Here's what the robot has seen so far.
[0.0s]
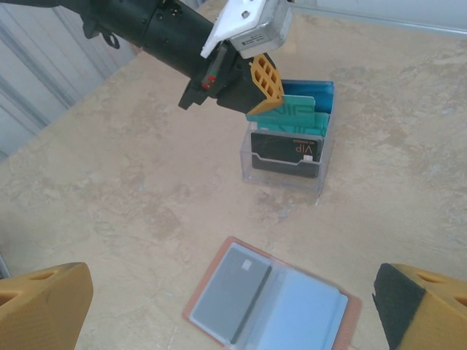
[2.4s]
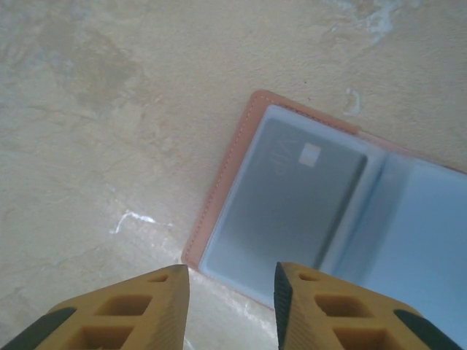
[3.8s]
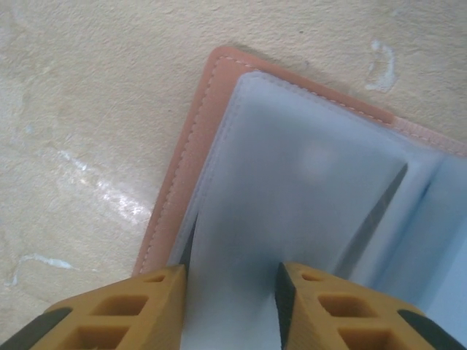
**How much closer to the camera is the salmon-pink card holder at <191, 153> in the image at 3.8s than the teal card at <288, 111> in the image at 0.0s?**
266 mm

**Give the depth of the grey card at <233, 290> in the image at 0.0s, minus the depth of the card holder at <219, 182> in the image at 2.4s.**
153 mm

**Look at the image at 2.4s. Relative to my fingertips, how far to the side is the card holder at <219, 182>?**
left: 8 mm

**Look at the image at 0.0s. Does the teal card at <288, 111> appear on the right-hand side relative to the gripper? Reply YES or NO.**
YES

